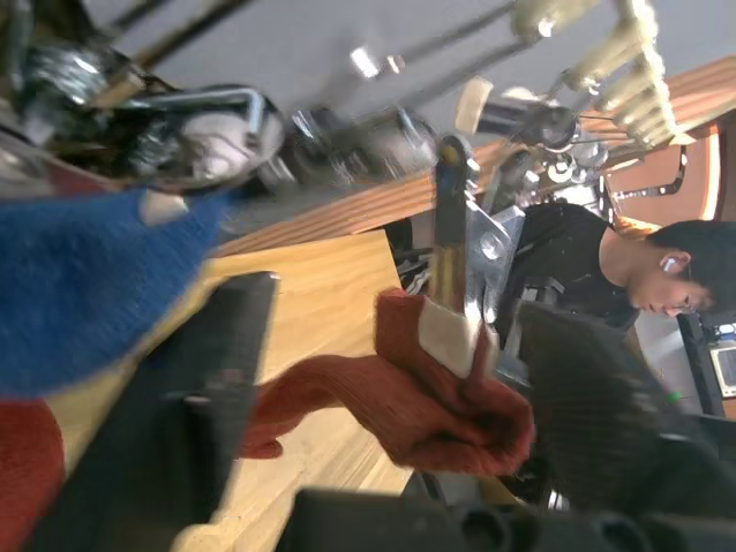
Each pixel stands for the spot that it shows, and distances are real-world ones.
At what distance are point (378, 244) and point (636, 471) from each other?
55.4cm

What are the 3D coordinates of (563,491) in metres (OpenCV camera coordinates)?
(0.039, 0.044, 0.090)

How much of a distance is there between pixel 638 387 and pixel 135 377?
8.4cm

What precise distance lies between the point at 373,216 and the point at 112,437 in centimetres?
53.0

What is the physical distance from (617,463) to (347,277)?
442 mm

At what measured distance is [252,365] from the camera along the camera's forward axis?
0.263ft

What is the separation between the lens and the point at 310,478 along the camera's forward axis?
0.357 metres

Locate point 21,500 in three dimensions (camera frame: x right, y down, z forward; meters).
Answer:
(-0.151, 0.098, 0.194)

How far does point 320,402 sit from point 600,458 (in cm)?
7.7

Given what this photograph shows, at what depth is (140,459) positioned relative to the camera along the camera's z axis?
2.62 inches

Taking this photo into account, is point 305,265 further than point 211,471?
Yes

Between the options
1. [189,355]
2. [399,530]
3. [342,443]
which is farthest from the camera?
[342,443]

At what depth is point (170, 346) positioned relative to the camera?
0.073m

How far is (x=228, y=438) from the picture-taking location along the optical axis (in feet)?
0.239

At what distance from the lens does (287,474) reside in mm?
340

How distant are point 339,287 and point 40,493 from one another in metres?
0.324

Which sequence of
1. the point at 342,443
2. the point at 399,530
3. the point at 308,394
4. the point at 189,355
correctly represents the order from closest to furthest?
1. the point at 399,530
2. the point at 189,355
3. the point at 308,394
4. the point at 342,443

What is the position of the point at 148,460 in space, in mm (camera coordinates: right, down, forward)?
(-34, 28, 68)

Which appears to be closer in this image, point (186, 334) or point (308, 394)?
point (186, 334)

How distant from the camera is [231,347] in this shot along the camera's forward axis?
0.248 feet

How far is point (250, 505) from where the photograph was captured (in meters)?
0.303

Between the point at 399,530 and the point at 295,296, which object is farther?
the point at 295,296

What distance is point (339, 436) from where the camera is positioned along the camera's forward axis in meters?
0.407
